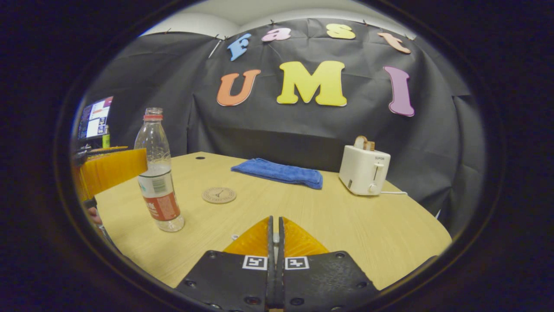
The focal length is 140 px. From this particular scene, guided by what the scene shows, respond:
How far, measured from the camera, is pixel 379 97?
450 millimetres

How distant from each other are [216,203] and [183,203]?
88mm

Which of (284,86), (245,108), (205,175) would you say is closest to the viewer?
(205,175)

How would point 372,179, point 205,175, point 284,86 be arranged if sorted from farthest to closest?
1. point 284,86
2. point 205,175
3. point 372,179

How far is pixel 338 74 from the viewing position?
1.715 feet

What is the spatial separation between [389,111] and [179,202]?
2.832 feet

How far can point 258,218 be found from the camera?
261 millimetres

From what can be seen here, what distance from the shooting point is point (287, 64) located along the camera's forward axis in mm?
623

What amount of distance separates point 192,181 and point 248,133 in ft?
1.48

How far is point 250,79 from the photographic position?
729 millimetres

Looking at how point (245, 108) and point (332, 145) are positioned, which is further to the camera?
point (245, 108)

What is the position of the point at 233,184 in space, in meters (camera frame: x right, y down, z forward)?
(-0.146, 0.091, 0.424)

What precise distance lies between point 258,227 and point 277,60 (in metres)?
0.93

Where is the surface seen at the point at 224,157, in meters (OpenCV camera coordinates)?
(-0.324, -0.017, 0.784)

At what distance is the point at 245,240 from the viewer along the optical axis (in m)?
0.09

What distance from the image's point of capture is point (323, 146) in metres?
0.63

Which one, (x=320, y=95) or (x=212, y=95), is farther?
(x=212, y=95)

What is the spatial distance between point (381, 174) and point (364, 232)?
241 millimetres

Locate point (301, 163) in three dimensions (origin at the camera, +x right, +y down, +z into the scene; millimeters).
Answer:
(115, 21, 684)

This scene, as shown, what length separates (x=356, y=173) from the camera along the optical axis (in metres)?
0.40

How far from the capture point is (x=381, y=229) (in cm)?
20.5

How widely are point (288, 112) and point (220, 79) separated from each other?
0.65m

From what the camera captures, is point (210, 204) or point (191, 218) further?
point (210, 204)
